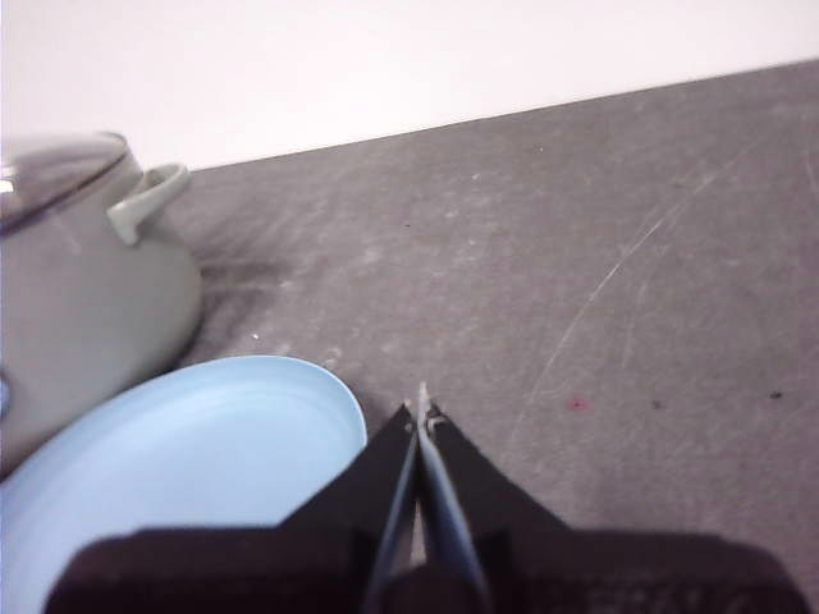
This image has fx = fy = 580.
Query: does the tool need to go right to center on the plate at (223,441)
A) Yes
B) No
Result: B
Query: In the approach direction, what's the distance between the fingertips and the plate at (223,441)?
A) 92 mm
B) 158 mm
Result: B
